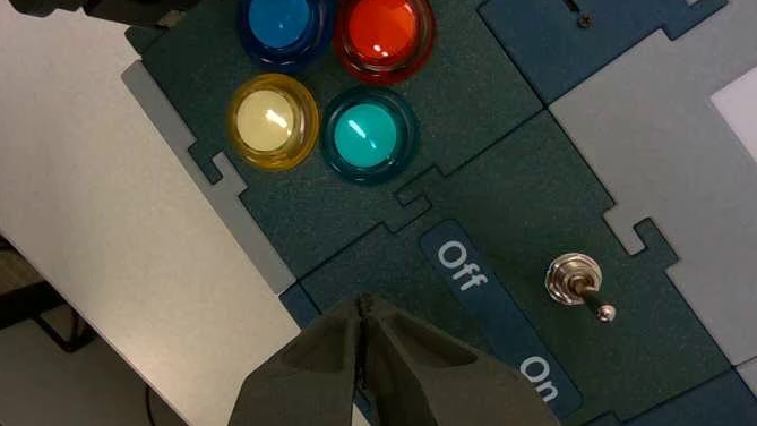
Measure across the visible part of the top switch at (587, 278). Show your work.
Real span ≈ 1.5 cm
Opposite edges: (576, 305), (595, 261)
Apparent span = √((595 - 576)² + (305 - 261)²) = 48 px
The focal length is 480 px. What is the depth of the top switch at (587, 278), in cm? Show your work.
Depth = focal length × real span / apparent span = 480 × 1.5 / 48 = 15.0 cm
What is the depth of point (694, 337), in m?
0.147
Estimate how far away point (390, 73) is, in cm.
15.2
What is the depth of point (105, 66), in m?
0.268
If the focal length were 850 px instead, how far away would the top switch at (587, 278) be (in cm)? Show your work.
Depth = focal length × real span / apparent span = 850 × 1.5 / 48 = 26.6 cm
